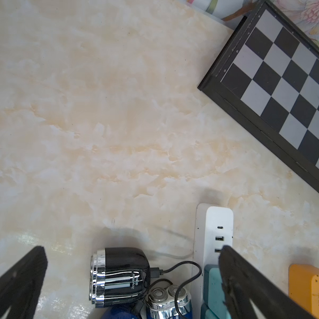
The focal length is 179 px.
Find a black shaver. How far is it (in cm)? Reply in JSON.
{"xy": [119, 276], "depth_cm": 19.7}
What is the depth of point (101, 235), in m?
0.229
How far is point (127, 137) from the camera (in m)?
0.248
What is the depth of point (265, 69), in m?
0.255
